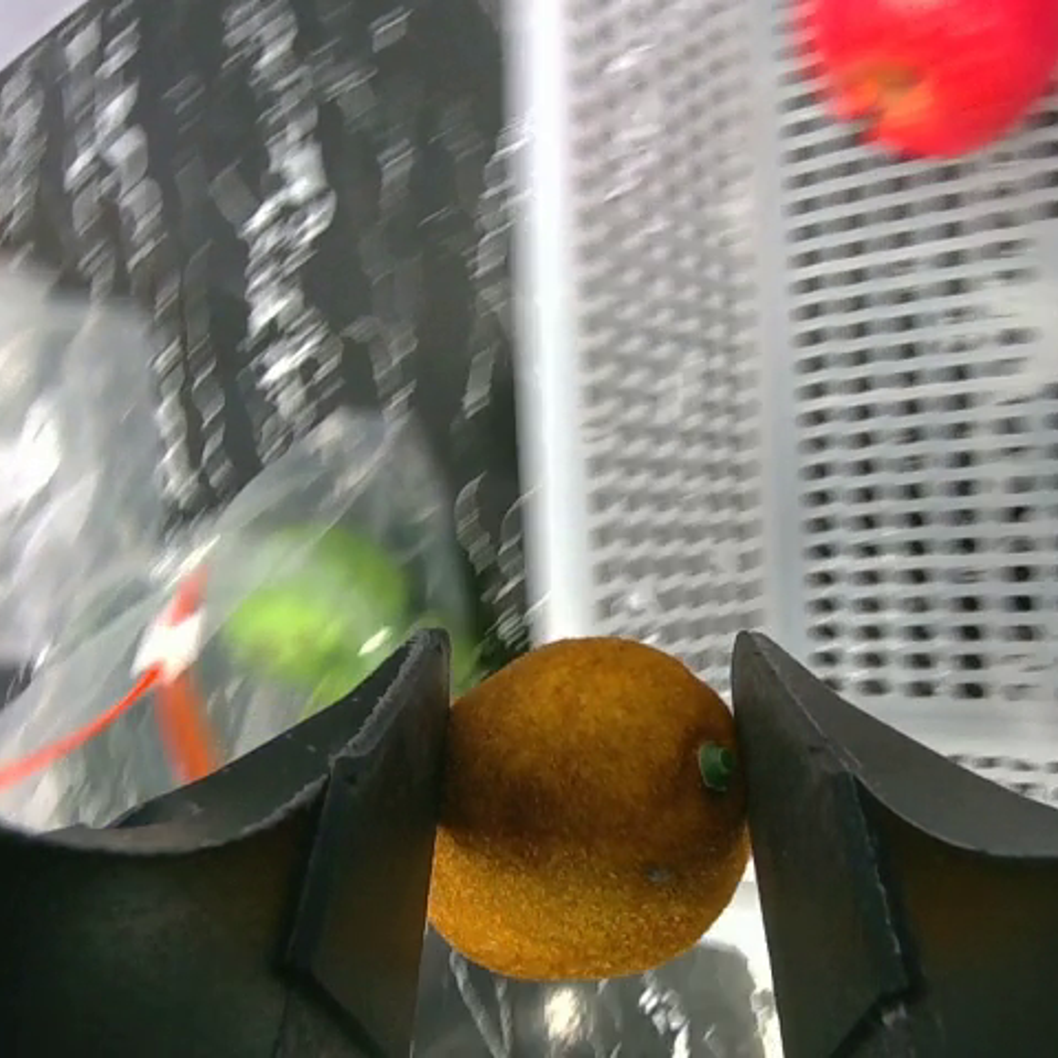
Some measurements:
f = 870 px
How wide is the fuzzy brown-orange toy ball at (x=591, y=825) from the gripper's point of view, in mm? Roughly is fine. Answer in JSON.
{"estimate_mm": 26}

Tell me the actual length of the fuzzy brown-orange toy ball at (x=591, y=825). Give it in mm. Roughly is fine. Answer in JSON.
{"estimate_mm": 46}

Work out which of the red round fruit at (x=940, y=76) and the fuzzy brown-orange toy ball at (x=591, y=825) is closer to the camera. Answer in JSON.
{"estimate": "fuzzy brown-orange toy ball"}

